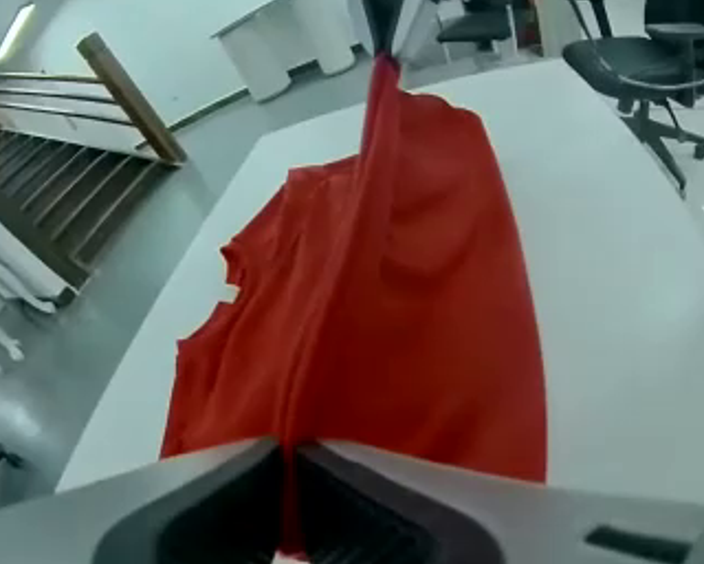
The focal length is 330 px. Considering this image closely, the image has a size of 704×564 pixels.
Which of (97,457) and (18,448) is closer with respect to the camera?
(97,457)

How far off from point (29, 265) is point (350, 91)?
2.451 meters

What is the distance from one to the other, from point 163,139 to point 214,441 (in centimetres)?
291.1

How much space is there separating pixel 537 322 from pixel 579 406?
0.213ft

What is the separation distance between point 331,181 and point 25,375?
2185mm

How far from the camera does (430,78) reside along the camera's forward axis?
7.604ft

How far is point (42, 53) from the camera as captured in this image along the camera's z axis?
2.574 meters

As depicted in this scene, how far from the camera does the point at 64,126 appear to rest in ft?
7.879

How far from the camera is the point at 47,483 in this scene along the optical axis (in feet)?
2.709

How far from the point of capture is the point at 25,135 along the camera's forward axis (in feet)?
7.587

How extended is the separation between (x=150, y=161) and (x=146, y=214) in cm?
77.7

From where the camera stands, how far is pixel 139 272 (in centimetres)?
158.8

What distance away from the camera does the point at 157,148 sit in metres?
2.403

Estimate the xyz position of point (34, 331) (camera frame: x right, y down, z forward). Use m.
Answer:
(-2.131, 0.350, 1.610)

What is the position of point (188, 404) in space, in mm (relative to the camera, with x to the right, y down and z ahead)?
(-146, 114, 267)

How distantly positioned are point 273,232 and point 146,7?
3940mm

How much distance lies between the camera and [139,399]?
11.86 inches

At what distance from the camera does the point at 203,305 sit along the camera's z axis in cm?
37.1

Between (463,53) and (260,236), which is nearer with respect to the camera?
(260,236)

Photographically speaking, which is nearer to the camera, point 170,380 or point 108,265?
point 170,380

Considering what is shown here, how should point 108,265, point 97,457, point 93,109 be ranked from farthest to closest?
point 93,109
point 108,265
point 97,457

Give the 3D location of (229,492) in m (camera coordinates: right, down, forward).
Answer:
(-0.029, 0.053, 0.071)

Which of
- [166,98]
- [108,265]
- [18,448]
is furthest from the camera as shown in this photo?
[166,98]
